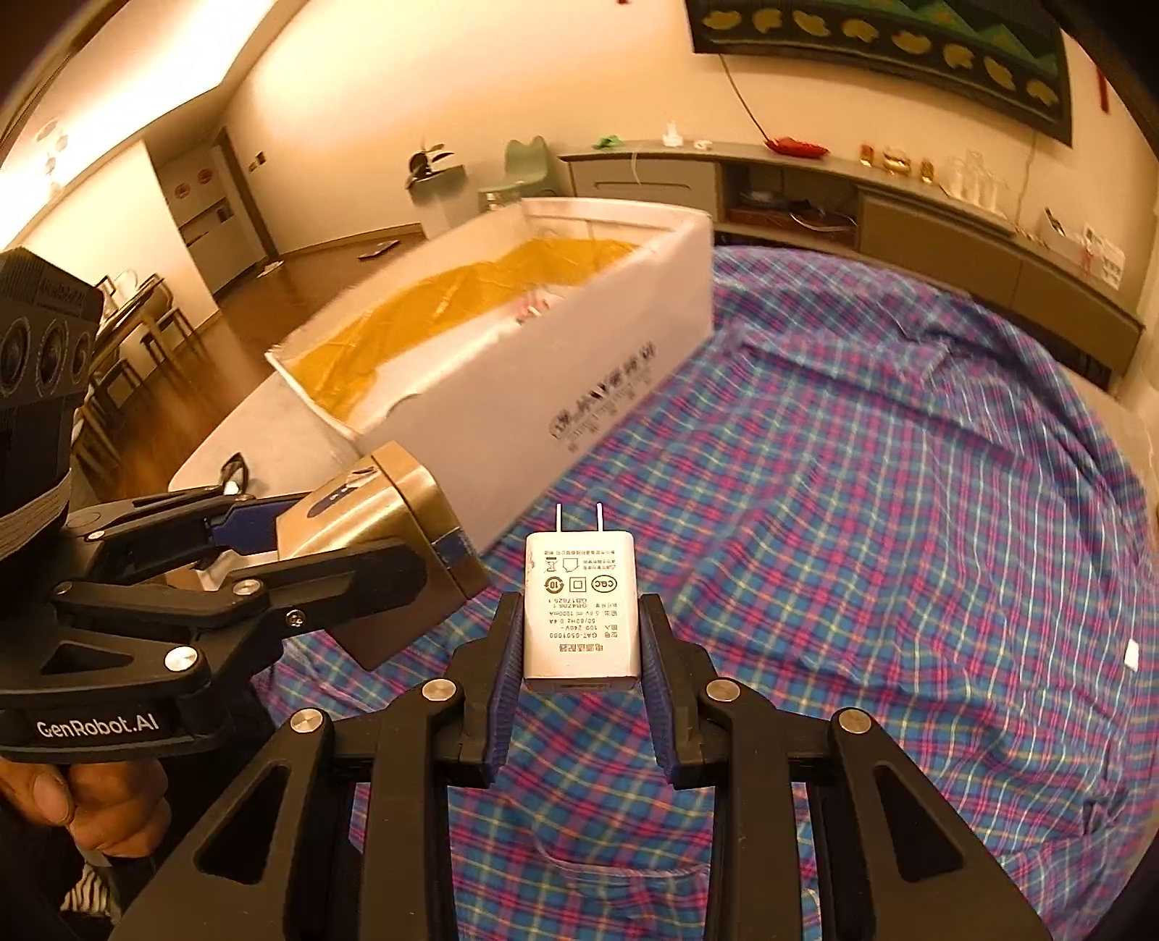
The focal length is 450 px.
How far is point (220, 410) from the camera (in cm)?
161.5
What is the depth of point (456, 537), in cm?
12.2
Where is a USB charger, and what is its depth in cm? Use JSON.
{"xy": [582, 612], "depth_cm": 11.1}
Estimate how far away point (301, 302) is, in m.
2.29
